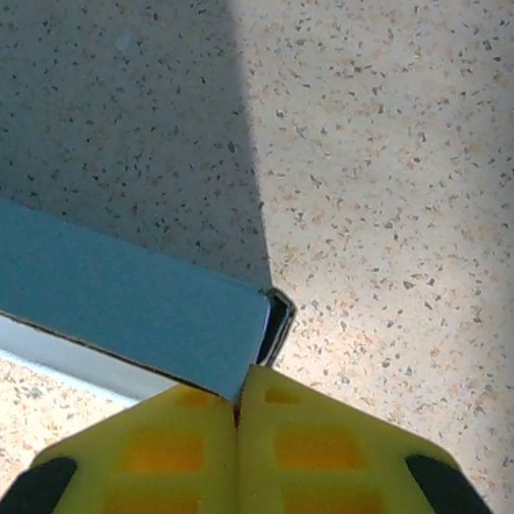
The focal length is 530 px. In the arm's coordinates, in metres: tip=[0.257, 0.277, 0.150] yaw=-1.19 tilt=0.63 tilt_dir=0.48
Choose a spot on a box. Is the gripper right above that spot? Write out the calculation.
Box: pixel (40, 265)
Going straight down, the gripper lands at: (259, 335)
Offset right in the image ≈ -0.044 m
Offset up in the image ≈ 0.024 m
Image right, in the arm's axes = (cos(yaw), sin(yaw)) = (cos(-1.19), sin(-1.19)) = (0.372, -0.928)
Image up, in the arm's axes = (-sin(yaw), cos(yaw)) = (0.928, 0.372)
Move = offset right × image right + offset up × image up = -0.044 × (0.372, -0.928) + 0.024 × (0.928, 0.372) = (0.006, 0.050) m
Goal = tip + move = (0.257, 0.277) + (0.006, 0.050) = (0.263, 0.327) m
Distance to move = √(0.006² + 0.050²) = 0.050 m
Lined up (within 0.02 m)? 0.050 ≥ 0.02, so no
